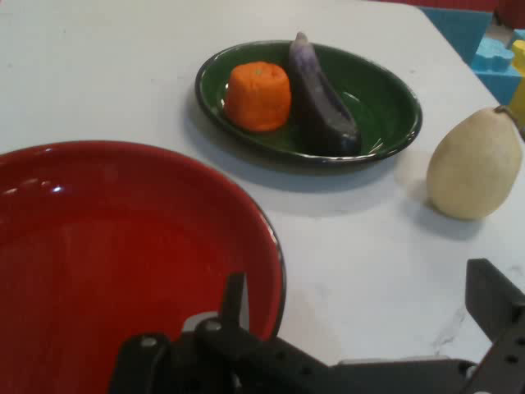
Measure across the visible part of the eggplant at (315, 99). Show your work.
Actual span ≈ 4.5 cm
Endpoints: (292, 111), (334, 91)
Span in the image = √((334 − 292)² + (111 − 91)²) = 47 px
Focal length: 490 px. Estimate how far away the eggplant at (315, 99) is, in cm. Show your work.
Depth = focal length × actual span ÷ span in the image = 490 × 4.5 ÷ 47 = 46.9 cm
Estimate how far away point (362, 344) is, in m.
0.322
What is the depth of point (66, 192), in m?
0.374
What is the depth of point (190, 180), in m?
0.380
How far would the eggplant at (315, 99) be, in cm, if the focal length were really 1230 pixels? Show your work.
Depth = focal length × actual span ÷ span in the image = 1230 × 4.5 ÷ 47 = 117.8 cm
